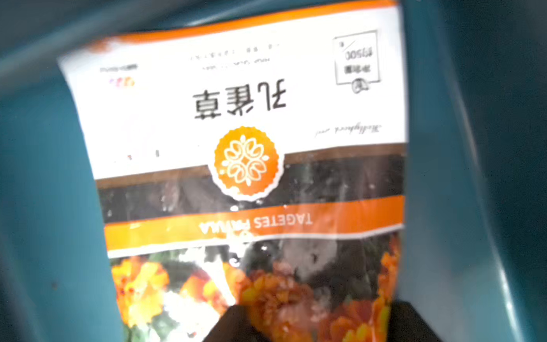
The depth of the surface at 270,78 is 9.1 centimeters.
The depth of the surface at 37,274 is 11.3 centimeters.
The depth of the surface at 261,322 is 8.7 centimeters.
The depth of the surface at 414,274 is 9.2 centimeters.
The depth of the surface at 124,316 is 10.3 centimeters.
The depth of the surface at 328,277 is 8.4 centimeters.
